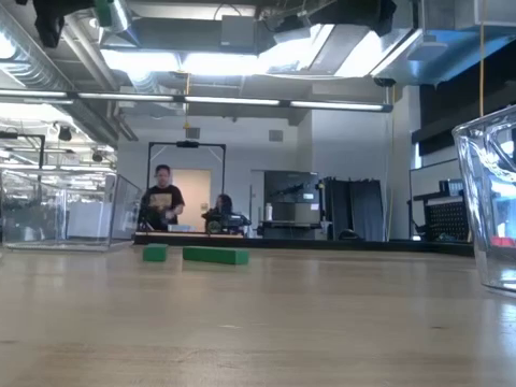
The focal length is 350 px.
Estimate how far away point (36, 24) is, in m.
0.44
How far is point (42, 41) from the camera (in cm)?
46.1
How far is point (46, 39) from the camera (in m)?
0.45
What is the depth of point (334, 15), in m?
0.41
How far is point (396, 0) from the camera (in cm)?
40.7
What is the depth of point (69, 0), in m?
0.41
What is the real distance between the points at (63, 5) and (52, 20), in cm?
5.9
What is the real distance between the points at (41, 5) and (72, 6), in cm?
3.7
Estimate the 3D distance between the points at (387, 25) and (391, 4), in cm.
2.2
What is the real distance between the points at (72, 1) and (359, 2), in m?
0.34
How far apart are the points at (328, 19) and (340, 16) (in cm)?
1.3
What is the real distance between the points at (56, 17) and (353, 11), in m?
0.35
